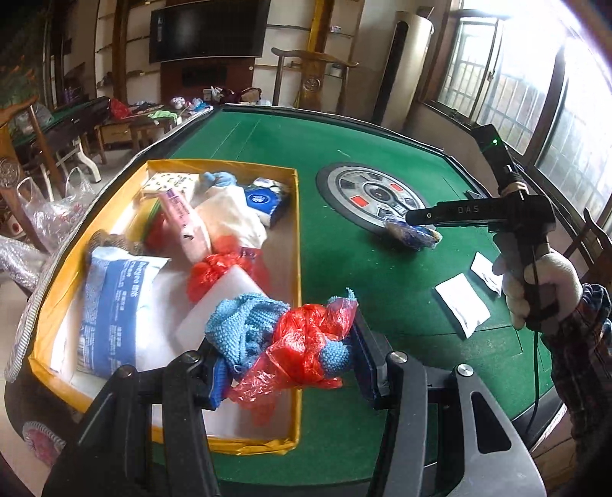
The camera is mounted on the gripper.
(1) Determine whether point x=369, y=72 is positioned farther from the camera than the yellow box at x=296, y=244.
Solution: yes
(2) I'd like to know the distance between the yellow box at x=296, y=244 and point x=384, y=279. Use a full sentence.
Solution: The vector from the yellow box at x=296, y=244 to point x=384, y=279 has a length of 4.3 in.
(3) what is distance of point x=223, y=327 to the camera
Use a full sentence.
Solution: The depth of point x=223, y=327 is 3.4 in.
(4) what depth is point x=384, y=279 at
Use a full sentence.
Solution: Point x=384, y=279 appears at a camera distance of 9.9 in.
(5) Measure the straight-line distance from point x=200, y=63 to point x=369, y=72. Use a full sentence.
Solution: The actual distance between point x=200, y=63 and point x=369, y=72 is close to 65.2 in.
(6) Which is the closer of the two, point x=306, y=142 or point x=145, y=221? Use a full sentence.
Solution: Of point x=306, y=142 and point x=145, y=221, nearest the camera position is point x=145, y=221.
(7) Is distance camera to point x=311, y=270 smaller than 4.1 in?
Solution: no
